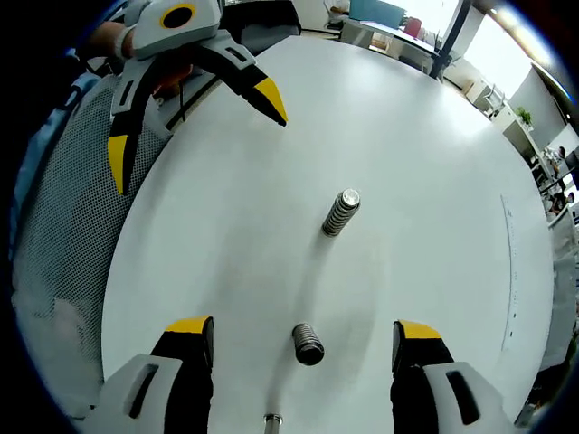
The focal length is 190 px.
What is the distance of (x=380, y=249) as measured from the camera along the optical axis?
164 millimetres

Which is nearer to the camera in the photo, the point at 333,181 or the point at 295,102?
the point at 333,181

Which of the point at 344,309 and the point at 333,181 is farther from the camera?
the point at 333,181

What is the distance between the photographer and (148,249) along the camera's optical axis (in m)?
0.149

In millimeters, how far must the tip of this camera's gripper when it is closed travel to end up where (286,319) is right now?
22

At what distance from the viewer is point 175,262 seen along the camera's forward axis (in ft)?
0.485

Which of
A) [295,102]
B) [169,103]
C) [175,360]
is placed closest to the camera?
[175,360]

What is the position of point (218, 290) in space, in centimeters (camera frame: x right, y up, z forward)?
(-6.5, -5.0, 14.4)

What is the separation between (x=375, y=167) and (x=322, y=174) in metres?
0.065

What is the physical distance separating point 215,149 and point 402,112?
0.960 ft

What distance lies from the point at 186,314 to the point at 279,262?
9.5 centimetres

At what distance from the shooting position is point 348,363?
0.130 meters

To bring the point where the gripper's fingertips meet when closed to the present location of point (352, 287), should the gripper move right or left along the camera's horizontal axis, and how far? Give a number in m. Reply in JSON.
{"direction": "right", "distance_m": 0.042}

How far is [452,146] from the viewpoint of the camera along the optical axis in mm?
232

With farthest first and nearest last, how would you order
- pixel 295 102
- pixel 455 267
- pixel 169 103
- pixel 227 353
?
1. pixel 169 103
2. pixel 295 102
3. pixel 455 267
4. pixel 227 353

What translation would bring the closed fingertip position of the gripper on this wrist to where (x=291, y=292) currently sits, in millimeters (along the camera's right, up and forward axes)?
(-8, 12, 23)

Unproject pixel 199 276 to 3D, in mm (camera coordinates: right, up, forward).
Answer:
(-84, -40, 146)

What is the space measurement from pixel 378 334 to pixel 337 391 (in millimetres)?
64

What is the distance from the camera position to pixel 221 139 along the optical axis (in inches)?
7.67

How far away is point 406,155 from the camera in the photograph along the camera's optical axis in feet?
0.676

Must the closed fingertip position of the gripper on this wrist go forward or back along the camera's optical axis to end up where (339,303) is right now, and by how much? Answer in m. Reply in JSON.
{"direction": "forward", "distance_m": 0.022}

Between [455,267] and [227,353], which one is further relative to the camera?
[455,267]

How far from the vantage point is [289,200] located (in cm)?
17.4

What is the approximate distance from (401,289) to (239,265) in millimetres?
146

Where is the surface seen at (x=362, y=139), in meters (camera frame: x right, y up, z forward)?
(0.080, 0.111, 0.207)

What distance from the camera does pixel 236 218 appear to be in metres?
0.165

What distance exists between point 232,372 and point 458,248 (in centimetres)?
27.0
